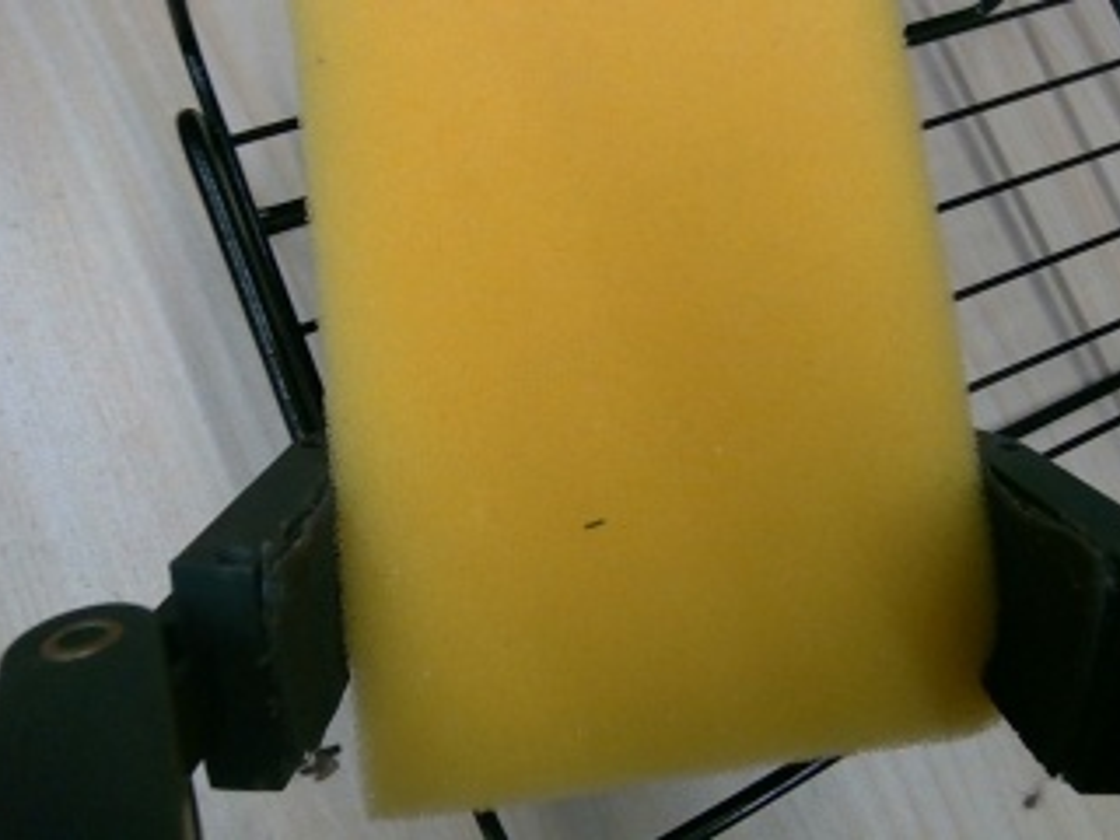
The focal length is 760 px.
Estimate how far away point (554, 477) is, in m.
0.08
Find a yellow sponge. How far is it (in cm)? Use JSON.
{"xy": [670, 575], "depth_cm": 7.9}
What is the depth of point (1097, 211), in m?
0.20
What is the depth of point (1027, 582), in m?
0.08
